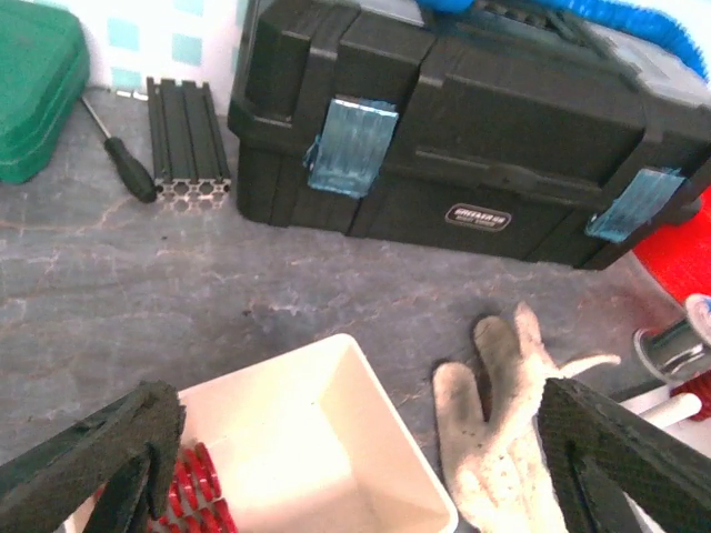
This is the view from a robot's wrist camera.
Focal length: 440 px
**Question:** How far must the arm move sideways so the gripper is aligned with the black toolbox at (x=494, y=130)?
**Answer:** Maybe 92 mm to the right.

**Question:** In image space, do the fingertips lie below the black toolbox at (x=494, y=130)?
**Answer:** Yes.

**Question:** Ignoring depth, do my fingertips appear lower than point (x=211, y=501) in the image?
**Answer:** No.

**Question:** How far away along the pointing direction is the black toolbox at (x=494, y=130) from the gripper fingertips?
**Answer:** About 254 mm.

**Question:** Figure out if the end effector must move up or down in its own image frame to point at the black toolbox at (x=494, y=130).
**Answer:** The gripper should go up.

